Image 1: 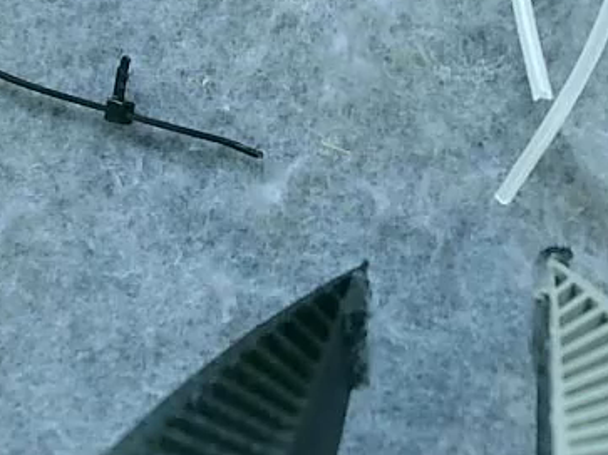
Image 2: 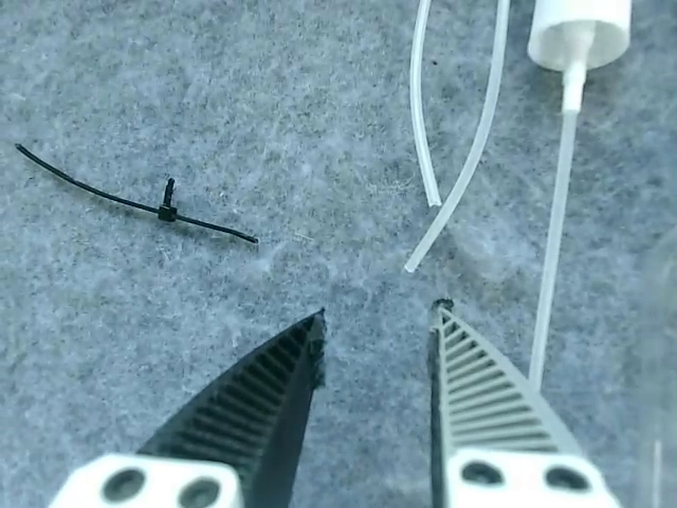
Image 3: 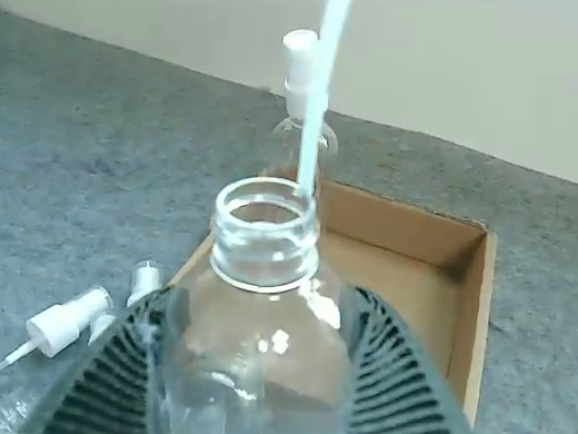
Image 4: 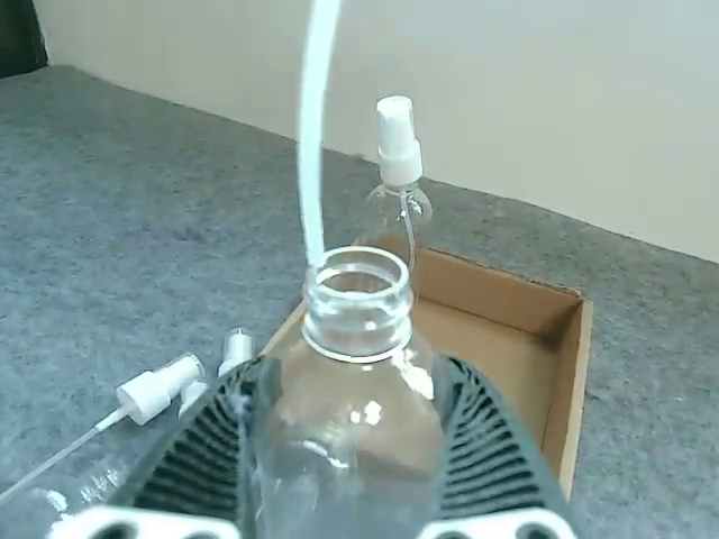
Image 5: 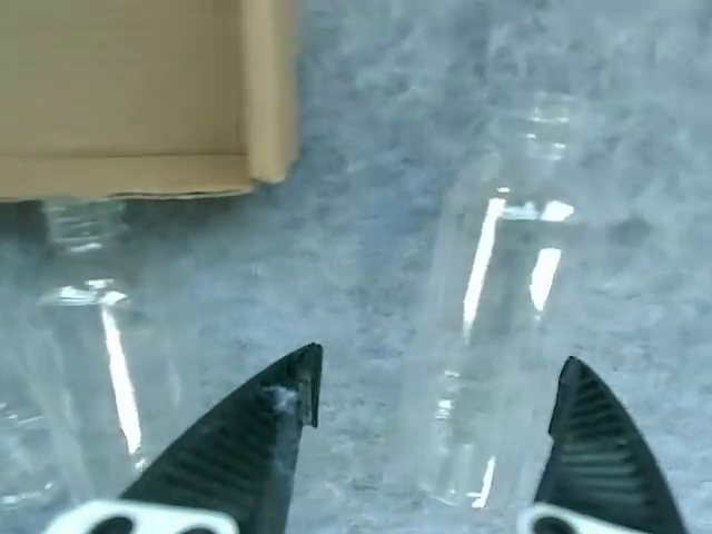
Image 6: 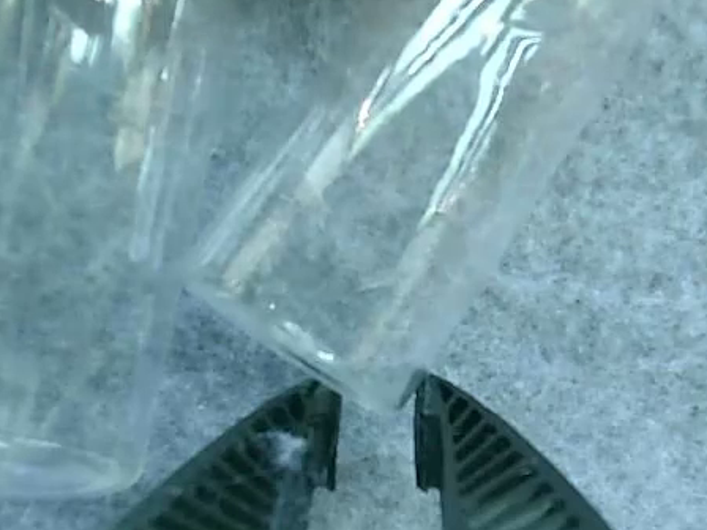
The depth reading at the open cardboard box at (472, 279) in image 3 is 30.2 cm.
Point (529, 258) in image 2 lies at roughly 12.9 cm from the camera.
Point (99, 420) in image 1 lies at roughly 16.6 cm from the camera.
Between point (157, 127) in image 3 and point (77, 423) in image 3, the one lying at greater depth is point (157, 127) in image 3.
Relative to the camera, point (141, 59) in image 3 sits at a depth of 55.7 cm.
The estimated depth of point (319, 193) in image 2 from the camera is 14.8 cm.
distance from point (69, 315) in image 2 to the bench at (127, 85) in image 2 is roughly 8.5 cm
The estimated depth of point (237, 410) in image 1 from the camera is 10.0 cm.
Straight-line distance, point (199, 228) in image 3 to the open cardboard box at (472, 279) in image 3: 18.1 cm.
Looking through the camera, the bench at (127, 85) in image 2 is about 17.3 cm away.
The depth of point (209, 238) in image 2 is 15.8 cm.
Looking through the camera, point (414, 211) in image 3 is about 32.6 cm away.
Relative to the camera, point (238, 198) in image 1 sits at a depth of 15.6 cm.
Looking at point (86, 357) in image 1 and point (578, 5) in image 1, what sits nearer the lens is point (578, 5) in image 1.
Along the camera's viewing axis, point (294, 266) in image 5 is 15.6 cm out.
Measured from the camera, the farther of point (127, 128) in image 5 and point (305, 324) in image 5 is point (305, 324) in image 5.
